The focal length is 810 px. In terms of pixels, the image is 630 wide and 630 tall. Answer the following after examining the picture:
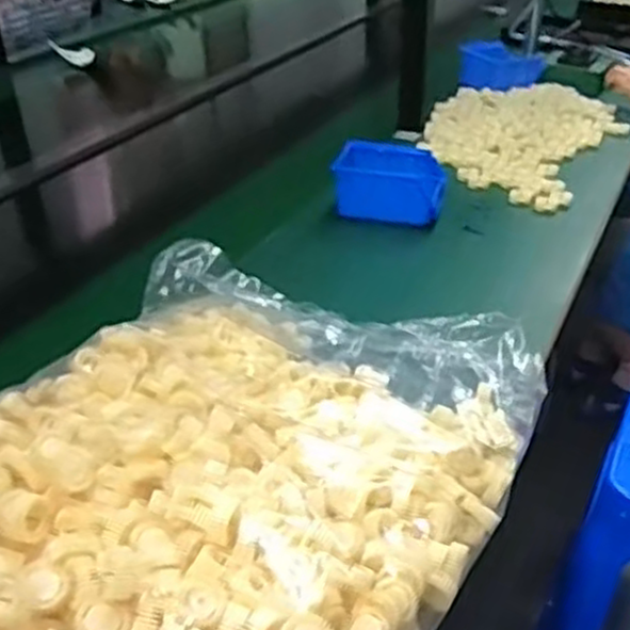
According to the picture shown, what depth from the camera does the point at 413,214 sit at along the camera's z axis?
3.602ft

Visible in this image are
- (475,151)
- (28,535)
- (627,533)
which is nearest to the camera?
(28,535)

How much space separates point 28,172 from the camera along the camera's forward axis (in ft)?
5.093

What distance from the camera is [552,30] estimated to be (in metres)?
1.780

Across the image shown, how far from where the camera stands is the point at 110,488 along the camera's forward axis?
0.569 metres

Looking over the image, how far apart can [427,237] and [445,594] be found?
639 millimetres

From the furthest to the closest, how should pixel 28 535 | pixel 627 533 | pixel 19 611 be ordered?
pixel 627 533
pixel 28 535
pixel 19 611

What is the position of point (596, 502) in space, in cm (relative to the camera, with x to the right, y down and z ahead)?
(41.0, 27.3, 112.6)

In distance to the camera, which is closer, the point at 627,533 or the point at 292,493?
the point at 292,493

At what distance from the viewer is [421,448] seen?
2.093ft

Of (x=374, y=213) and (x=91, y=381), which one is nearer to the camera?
(x=91, y=381)

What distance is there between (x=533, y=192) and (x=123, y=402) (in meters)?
0.749

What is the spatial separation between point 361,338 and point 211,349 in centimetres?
16.5

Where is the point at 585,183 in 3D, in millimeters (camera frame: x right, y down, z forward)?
(406, -192, 1218)

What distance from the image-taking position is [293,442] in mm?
616

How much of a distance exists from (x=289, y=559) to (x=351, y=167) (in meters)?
0.714

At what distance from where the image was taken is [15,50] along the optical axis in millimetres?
1948

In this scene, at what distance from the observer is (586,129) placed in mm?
1438

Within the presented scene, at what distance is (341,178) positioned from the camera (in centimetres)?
112.1

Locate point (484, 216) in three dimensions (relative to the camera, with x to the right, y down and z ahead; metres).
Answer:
(0.239, -0.133, 1.147)

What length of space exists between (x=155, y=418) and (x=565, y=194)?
2.546 ft

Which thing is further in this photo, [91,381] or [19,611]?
[91,381]

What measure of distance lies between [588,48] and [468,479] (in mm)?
1386
